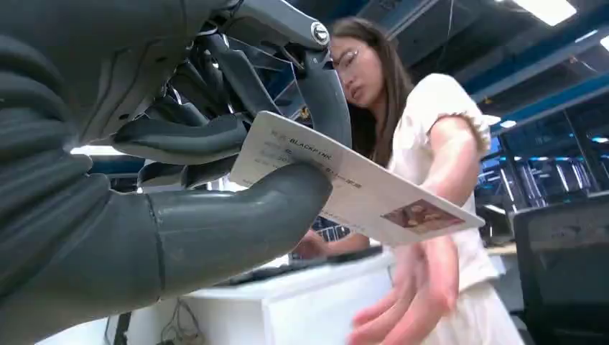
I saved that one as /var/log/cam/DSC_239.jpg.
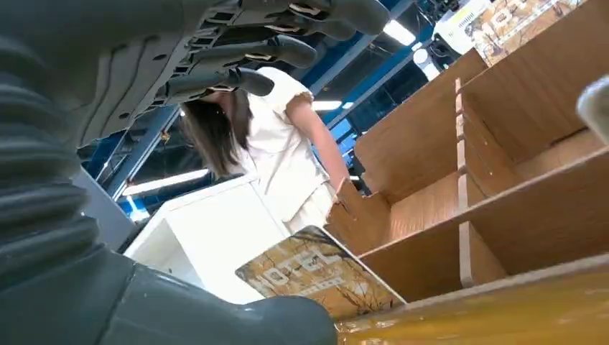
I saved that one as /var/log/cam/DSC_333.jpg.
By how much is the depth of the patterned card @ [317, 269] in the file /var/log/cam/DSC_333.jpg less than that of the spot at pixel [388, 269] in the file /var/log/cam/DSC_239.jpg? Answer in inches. 13
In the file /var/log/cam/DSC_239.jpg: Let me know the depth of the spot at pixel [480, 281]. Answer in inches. 22
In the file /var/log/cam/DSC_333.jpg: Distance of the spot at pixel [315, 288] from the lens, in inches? 4
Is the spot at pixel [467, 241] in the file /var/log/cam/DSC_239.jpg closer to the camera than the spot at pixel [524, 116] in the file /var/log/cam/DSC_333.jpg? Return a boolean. false
